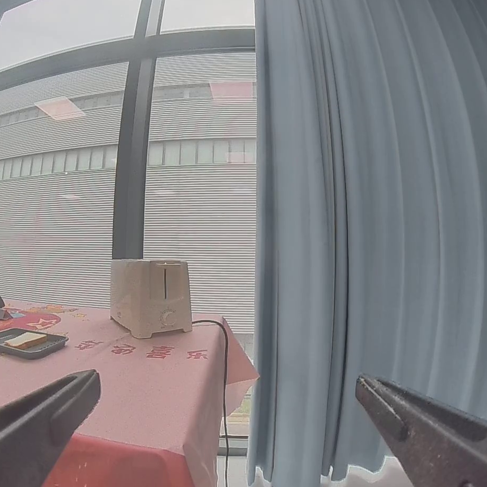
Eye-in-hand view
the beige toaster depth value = 21.7 in
